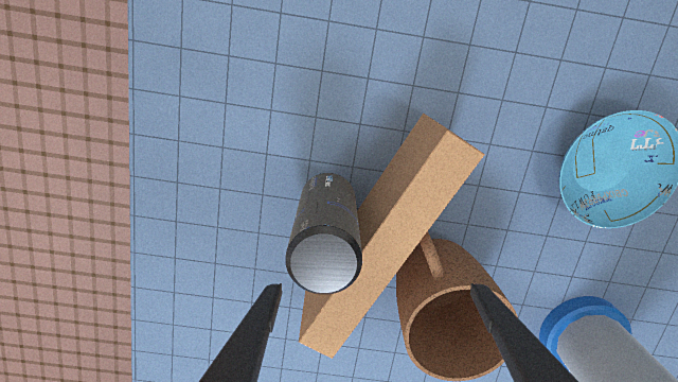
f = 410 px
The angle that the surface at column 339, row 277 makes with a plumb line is 90 deg.
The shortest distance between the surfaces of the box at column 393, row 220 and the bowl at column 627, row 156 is 9.3 cm.
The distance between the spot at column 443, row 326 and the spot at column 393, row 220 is 16.4 cm.
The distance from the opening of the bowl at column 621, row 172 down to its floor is 2.8 cm.
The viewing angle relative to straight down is 19 deg.
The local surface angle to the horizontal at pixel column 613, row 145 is 0 deg.
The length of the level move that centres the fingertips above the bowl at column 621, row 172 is 23.9 cm.
